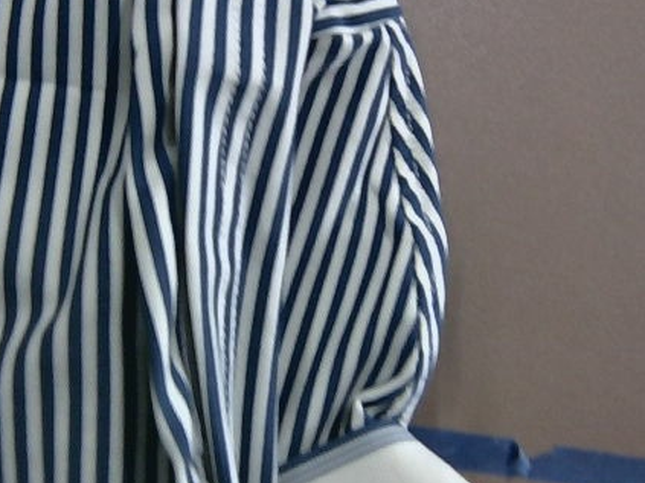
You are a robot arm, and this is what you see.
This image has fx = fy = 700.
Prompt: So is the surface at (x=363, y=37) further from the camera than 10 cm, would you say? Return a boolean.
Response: True

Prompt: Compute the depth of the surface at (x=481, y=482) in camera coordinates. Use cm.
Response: About 19.6 cm.

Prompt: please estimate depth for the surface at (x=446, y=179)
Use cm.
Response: About 20.1 cm.

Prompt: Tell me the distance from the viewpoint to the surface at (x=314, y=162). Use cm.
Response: About 18.1 cm.

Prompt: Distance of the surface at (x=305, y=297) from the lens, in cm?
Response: About 17.9 cm.

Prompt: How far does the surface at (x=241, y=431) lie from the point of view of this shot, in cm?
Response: About 16.7 cm.

